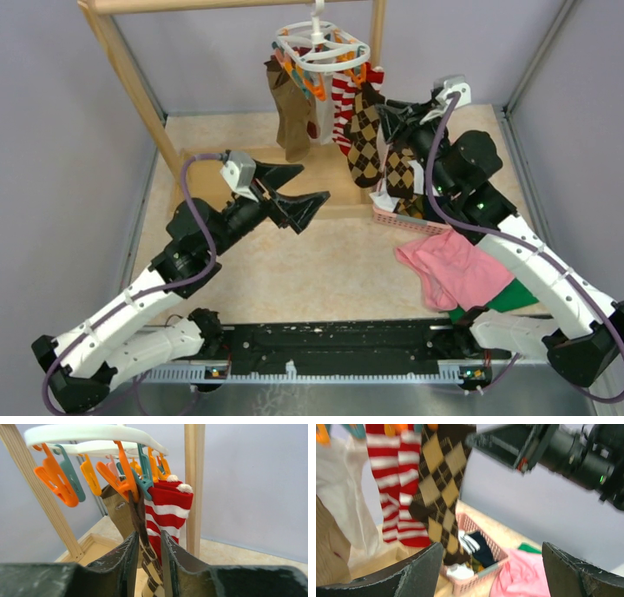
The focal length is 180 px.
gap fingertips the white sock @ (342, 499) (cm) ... 30.8
